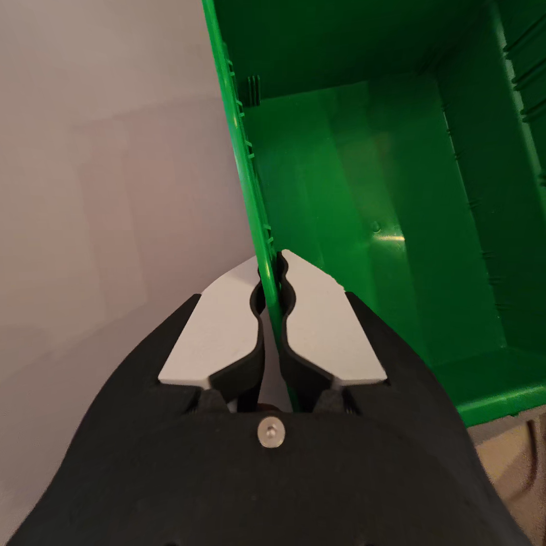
Q1. distance from camera to the bare green box at column 384, row 206?
A1. Somewhere near 20.2 cm.

Q2. 13 cm: is point column 385, row 106 farther than that from the camera? (Y/N)
A2. Y

Q3. What's the z-distance of point column 6, row 501 from the camera?
A3. The depth is 18.3 cm.

